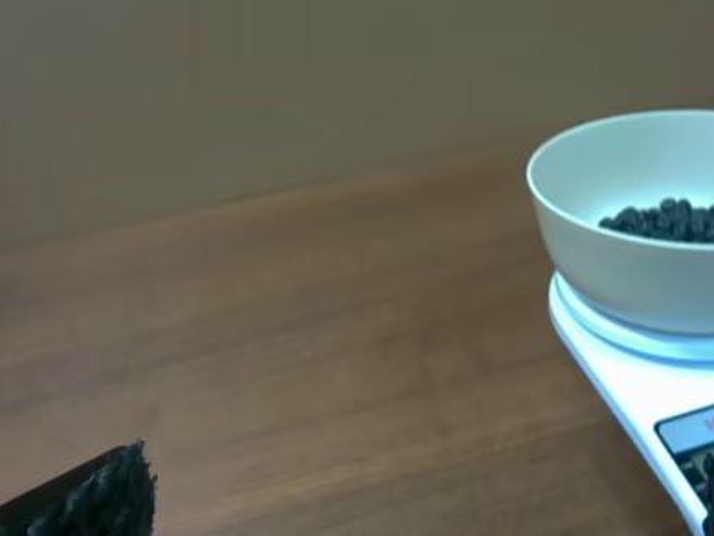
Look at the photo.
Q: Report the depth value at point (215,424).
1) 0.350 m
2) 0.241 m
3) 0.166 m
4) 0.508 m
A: 1) 0.350 m
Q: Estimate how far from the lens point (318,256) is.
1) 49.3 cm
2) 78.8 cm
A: 1) 49.3 cm
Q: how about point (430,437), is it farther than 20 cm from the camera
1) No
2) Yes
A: 2) Yes
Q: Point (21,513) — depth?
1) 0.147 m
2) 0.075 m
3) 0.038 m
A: 2) 0.075 m
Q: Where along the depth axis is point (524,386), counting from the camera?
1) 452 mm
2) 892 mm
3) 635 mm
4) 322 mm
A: 4) 322 mm
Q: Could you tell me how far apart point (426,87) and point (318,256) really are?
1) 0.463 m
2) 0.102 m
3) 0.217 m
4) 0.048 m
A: 3) 0.217 m
